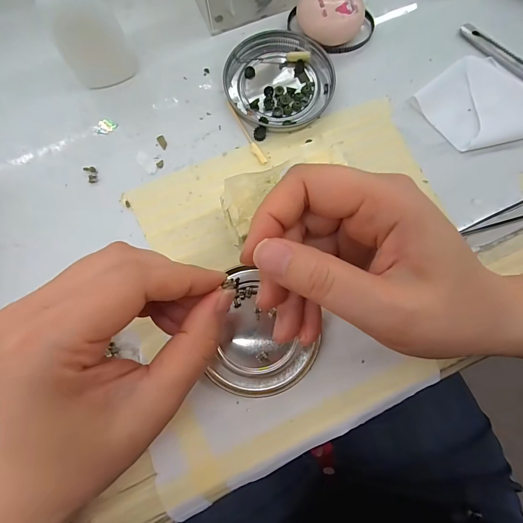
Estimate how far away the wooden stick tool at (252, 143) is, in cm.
24.0
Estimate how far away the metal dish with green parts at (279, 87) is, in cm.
24.6
